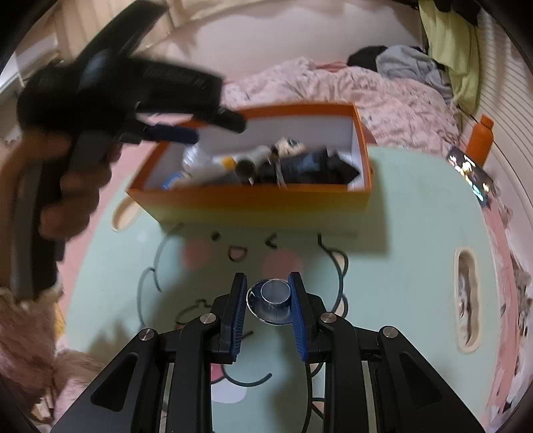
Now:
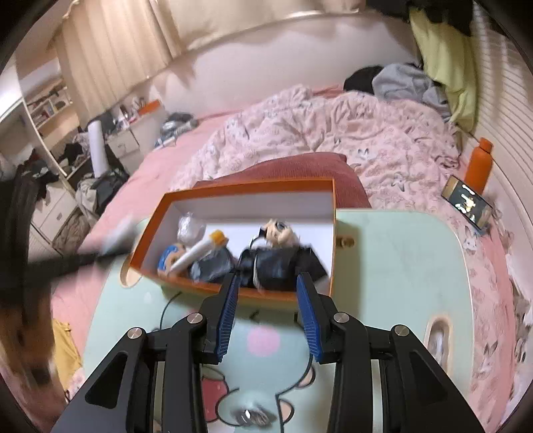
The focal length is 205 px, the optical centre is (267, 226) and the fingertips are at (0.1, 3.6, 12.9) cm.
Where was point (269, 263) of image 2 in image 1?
[296, 160]
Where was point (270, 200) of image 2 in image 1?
[283, 125]
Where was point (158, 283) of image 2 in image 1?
[157, 215]
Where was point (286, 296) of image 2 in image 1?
[317, 188]
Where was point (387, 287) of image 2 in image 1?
[411, 211]
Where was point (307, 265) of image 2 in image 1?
[338, 164]
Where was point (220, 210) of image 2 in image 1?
[227, 141]
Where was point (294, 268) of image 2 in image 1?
[326, 161]
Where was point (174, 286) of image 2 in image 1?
[175, 213]
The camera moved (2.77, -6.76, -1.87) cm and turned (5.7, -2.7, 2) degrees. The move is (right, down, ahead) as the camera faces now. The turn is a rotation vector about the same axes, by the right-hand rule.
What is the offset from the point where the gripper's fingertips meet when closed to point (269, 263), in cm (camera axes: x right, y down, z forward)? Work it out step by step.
Match in image 1: (296, 160)
Lens distortion: small
Without the rotation = (296, 160) rotated by (-5.7, 2.7, -2) degrees = (303, 180)
Parallax in y = 180 - 263 = -83 px
Pixels from centre = 180 - 226 = -46 px
Depth = (focal length * move down - pixels from centre * move ahead) / parallax = (205 * (-6.76) - (-46) * (-1.87)) / (-83) = (-1385.8 - 86.02) / (-83) = -1471.82 / (-83) = 17.7 cm
Right of the camera = (x - centre x) * depth / focal length = (269 - 267) * 17.7 / 205 = 0.2 cm
Down from the camera = (y - centre y) * depth / focal length = (263 - 226) * 17.7 / 205 = 3.2 cm
Offset = (right, down, depth) - fingertips = (0.2, 3.2, 17.7) - (0.1, 3.6, 12.9) = (0.1, -0.4, 4.8) cm
Between the fingers? no
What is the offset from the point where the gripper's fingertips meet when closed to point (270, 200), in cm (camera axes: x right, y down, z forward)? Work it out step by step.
Match in image 1: (283, 125)
Lens distortion: too large to triangulate
Estimated depth ~ 26.3 cm
Right of the camera = (x - centre x) * depth / focal length = (270 - 267) * 26.3 / 205 = 0.4 cm
Down from the camera = (y - centre y) * depth / focal length = (200 - 226) * 26.3 / 205 = -3.3 cm
Offset = (right, down, depth) - fingertips = (0.4, -3.3, 26.3) - (0.1, 3.6, 12.9) = (0.3, -6.9, 13.4) cm
Between the fingers? no
